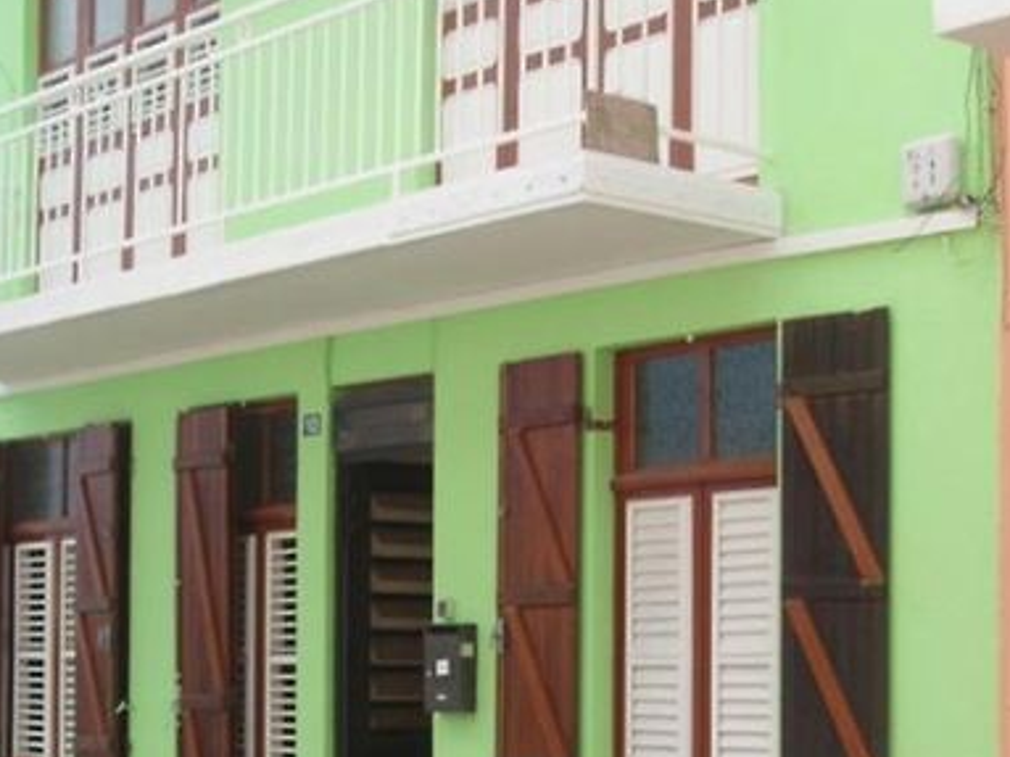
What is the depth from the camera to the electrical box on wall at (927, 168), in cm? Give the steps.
Opposite edges: (932, 136), (932, 211)
True size across the view ≈ 25.0 cm
Apparent size = 211 − 136 = 75 px
Focal length ≈ 2250 px
Depth = focal length × true size / apparent size = 2250 × 25.0 / 75 = 750.0 cm
